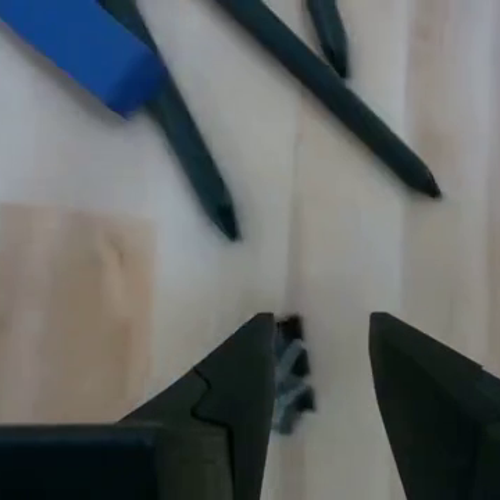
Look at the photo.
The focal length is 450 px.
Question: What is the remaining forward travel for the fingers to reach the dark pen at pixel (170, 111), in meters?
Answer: 0.049

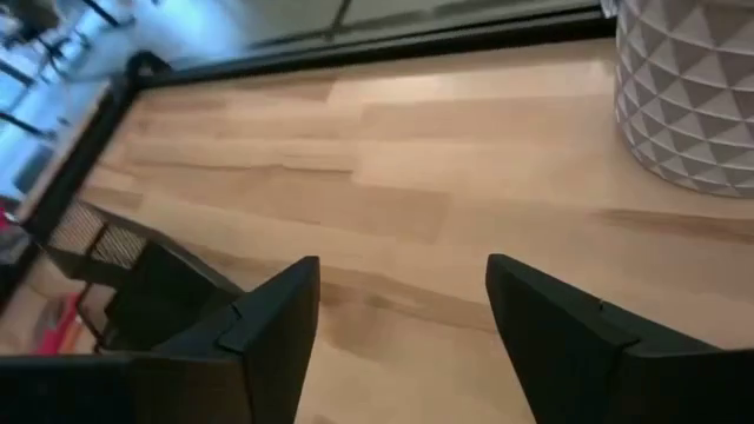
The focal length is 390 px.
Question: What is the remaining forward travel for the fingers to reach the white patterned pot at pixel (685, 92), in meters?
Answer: 0.077

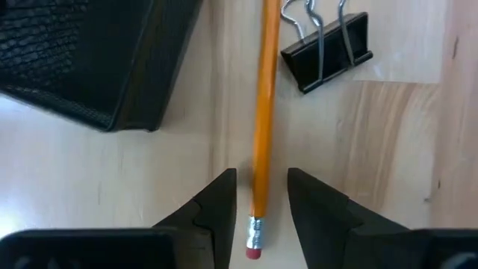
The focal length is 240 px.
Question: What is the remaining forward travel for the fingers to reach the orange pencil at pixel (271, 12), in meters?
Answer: 0.020

